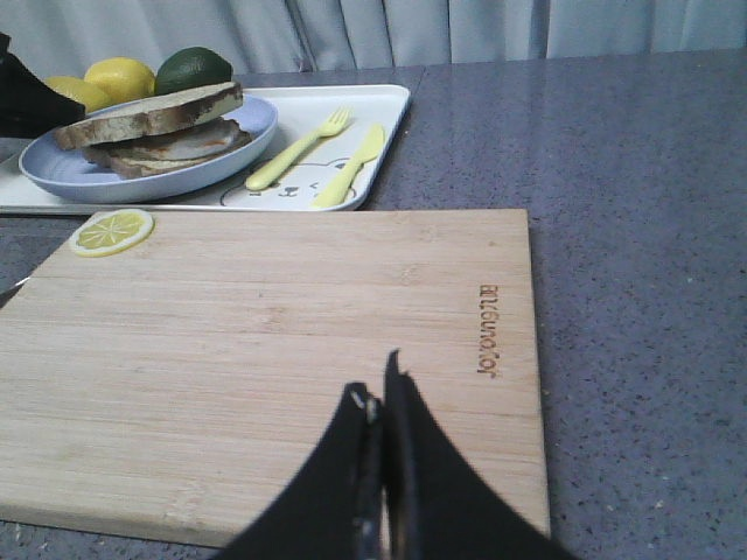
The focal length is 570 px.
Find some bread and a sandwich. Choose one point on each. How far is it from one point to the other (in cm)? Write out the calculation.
Bread: pixel (182, 110), depth ≈ 45.3 cm
Sandwich: pixel (159, 134), depth ≈ 47.4 cm
Difference across the image ≈ 3.0 cm
Depth difference = 47.4 − 45.3 = 2.1 cm
Distance = √(difference across the image² + depth difference²) = √(3.0² + 2.1²) = 3.7 cm
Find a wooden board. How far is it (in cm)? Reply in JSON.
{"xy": [175, 368], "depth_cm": 30.3}
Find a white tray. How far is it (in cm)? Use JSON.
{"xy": [305, 107], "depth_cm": 63.2}
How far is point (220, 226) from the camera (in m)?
0.416
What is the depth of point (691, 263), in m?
0.350
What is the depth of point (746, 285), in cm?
33.0
